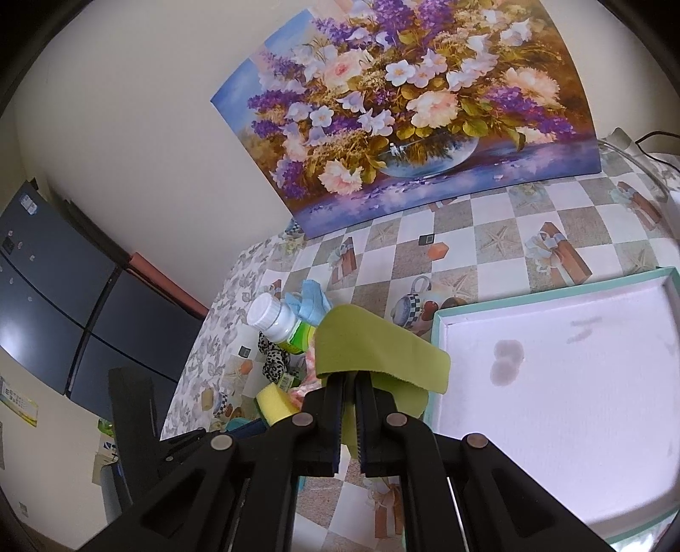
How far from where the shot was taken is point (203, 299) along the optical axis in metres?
1.439

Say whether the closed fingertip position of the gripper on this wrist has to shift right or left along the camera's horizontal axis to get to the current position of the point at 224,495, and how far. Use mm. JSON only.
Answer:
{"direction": "left", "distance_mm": 32}

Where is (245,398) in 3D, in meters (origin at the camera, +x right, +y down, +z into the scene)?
(-0.174, 0.174, 0.411)

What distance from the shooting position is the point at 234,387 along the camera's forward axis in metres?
0.437

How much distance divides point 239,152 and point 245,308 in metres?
0.382

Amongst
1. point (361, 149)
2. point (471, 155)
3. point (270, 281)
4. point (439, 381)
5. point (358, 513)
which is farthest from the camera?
point (270, 281)

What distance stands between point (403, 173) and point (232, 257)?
2.476 feet

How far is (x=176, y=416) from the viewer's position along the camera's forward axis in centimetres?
54.6

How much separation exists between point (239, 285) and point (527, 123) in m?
0.740

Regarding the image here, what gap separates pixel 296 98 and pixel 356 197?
216 mm

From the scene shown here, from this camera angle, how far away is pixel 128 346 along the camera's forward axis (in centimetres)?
106.5

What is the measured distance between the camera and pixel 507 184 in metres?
0.314

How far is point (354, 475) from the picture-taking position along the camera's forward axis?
239 mm

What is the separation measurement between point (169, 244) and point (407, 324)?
45.85 inches

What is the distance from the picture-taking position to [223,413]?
416 millimetres

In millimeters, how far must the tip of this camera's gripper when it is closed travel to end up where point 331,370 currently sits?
26

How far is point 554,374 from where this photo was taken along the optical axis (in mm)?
172

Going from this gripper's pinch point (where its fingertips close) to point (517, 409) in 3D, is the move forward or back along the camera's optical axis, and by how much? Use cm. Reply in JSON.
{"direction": "forward", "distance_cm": 5.2}

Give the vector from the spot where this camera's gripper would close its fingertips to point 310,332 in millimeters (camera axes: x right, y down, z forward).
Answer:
(-44, 6, 197)

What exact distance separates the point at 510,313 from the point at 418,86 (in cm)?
32.1

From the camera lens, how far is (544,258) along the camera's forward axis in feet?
0.757

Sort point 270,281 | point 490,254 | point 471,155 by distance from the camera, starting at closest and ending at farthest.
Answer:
point 490,254 < point 471,155 < point 270,281

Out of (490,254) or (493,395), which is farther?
(490,254)

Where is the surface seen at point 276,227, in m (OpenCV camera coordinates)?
(-0.196, -0.205, 0.710)

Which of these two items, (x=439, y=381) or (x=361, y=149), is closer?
(x=439, y=381)

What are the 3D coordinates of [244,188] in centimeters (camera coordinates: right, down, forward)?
(-26.9, -29.7, 61.8)
